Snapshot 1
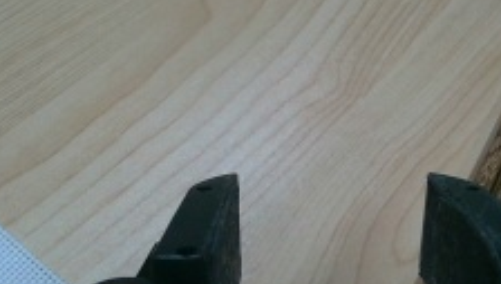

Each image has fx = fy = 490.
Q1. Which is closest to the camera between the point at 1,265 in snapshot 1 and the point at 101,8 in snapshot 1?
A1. point at 1,265 in snapshot 1

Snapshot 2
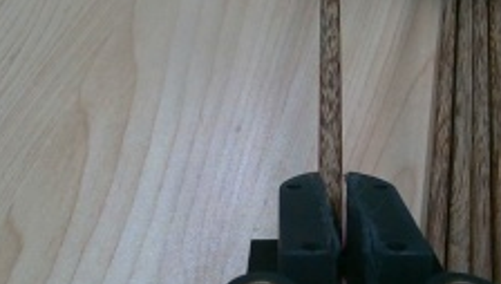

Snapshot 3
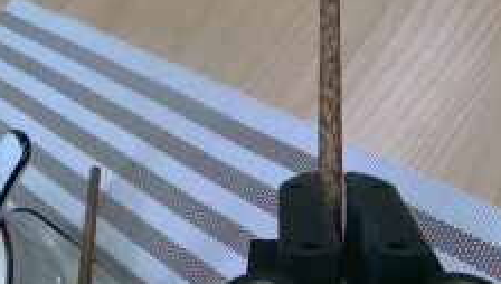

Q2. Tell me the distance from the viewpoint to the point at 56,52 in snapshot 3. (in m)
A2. 0.336

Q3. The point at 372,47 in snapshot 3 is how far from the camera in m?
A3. 0.246

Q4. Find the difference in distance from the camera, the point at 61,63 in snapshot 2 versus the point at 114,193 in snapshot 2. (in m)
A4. 0.041

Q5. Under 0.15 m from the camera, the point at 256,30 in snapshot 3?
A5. no

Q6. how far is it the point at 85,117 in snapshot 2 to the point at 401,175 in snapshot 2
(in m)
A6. 0.120

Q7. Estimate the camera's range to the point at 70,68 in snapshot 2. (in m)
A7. 0.210

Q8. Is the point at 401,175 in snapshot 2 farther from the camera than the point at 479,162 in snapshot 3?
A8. no

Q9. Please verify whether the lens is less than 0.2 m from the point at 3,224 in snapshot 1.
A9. yes

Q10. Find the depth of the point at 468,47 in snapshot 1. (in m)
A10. 0.199

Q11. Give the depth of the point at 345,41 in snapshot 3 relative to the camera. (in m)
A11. 0.255

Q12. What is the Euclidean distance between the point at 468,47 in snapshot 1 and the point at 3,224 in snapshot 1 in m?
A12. 0.183

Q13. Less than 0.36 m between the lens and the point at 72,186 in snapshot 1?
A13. yes

